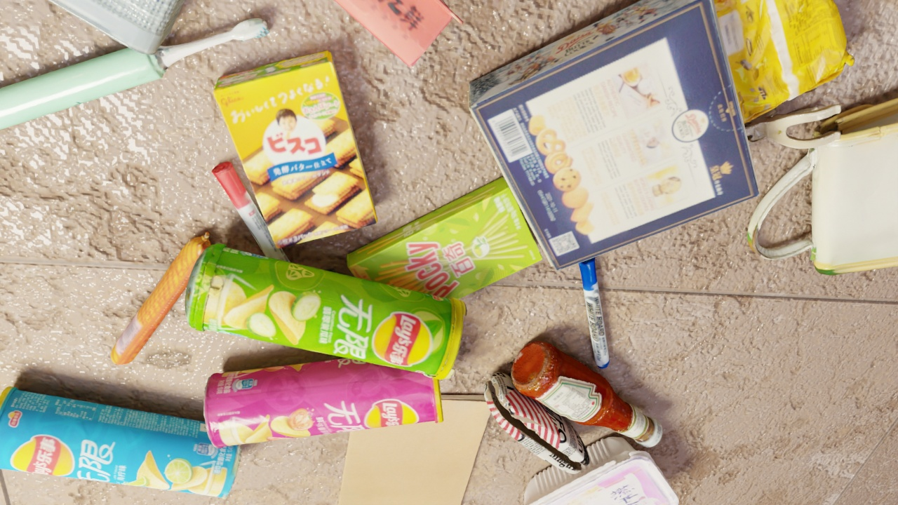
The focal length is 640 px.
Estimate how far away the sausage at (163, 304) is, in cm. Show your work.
Opposite edges: (208, 233), (115, 364)
Real span across the view ≈ 13.9 cm
Span in the image = √((208 - 115)² + (364 - 233)²) = 161 px
Depth = focal length × real span / span in the image = 640 × 13.9 / 161 = 55.3 cm
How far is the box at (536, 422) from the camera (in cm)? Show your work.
Opposite edges: (485, 384), (588, 463)
Real span across the view ≈ 13.9 cm
Span in the image = √((588 - 485)² + (463 - 384)²) = 130 px
Depth = focal length × real span / span in the image = 640 × 13.9 / 130 = 68.4 cm
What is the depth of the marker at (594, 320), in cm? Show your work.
Opposite edges: (586, 260), (603, 368)
Real span across the view ≈ 11.1 cm
Span in the image = √((603 - 586)² + (368 - 260)²) = 109 px
Depth = focal length × real span / span in the image = 640 × 11.1 / 109 = 65.2 cm
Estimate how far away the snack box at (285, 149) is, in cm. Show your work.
Opposite edges: (269, 63), (319, 239)
Real span across the view ≈ 14.1 cm
Span in the image = √((319 - 269)² + (239 - 63)²) = 183 px
Depth = focal length × real span / span in the image = 640 × 14.1 / 183 = 49.3 cm
